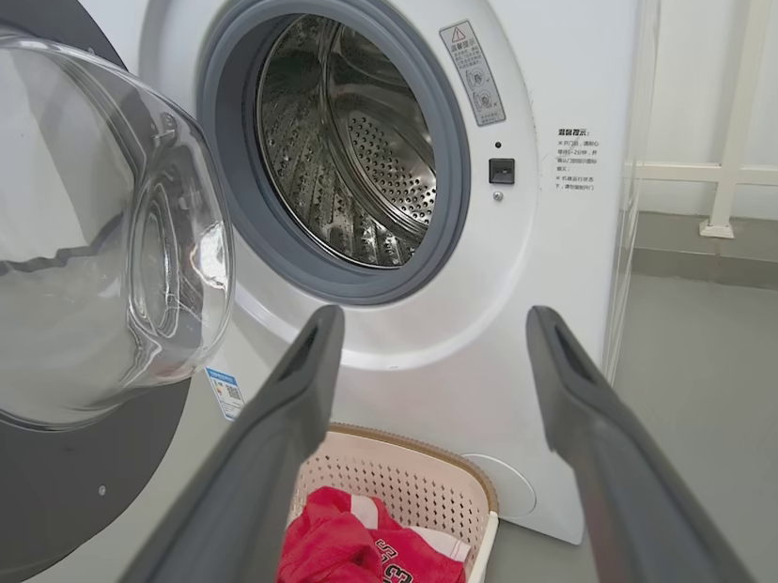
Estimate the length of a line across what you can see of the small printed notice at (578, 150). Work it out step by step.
Physical span ≈ 4.6 cm
Opposite edges: (575, 190), (580, 128)
Span in the image = √((580 − 575)² + (190 − 128)²) = 62 px
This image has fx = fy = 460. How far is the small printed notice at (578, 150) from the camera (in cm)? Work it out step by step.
Distance from the camera = focal length × physical span / span in the image = 460 × 4.6 / 62 = 34.1 cm
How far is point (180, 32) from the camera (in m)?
0.48
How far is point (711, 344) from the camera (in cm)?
91.1
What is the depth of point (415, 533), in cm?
53.6
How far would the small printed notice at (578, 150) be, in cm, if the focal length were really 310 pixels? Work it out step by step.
Distance from the camera = focal length × physical span / span in the image = 310 × 4.6 / 62 = 23.0 cm
